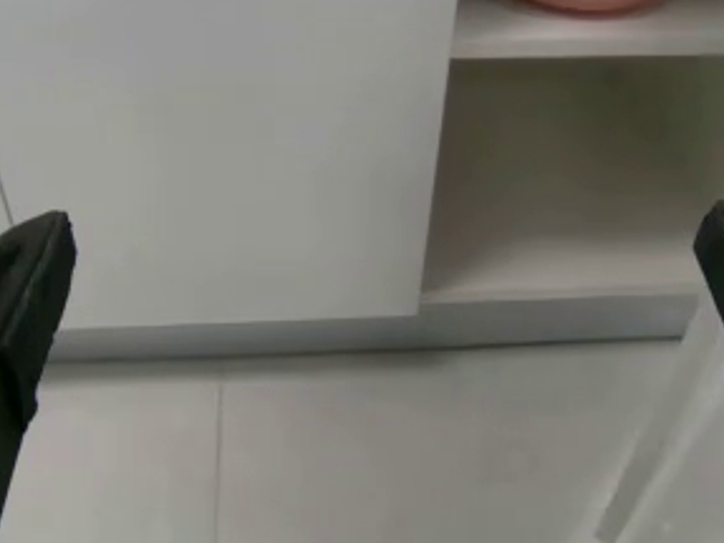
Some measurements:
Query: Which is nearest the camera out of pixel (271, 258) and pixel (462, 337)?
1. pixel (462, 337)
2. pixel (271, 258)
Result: 2
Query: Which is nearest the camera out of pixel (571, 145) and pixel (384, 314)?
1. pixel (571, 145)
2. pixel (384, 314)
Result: 2
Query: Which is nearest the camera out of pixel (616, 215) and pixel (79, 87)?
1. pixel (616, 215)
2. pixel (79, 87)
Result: 2
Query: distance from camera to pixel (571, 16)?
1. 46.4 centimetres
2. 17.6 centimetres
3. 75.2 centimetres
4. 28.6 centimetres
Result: 3
